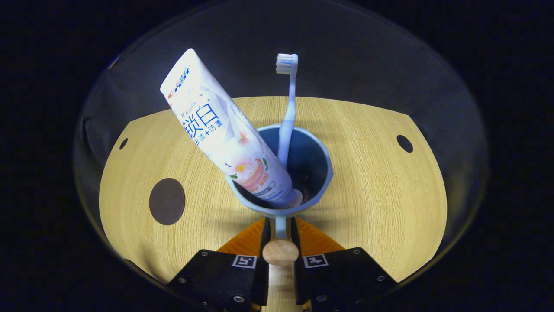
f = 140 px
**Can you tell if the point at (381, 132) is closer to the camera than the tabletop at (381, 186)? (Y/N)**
N.

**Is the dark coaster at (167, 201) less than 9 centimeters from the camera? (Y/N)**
N.

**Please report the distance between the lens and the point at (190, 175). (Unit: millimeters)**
Around 173 millimeters.

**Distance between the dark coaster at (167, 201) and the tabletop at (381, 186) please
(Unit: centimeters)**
Around 32.8 centimeters.

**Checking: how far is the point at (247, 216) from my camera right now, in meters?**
Around 0.149 meters.

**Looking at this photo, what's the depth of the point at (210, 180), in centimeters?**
Around 17.0 centimeters.

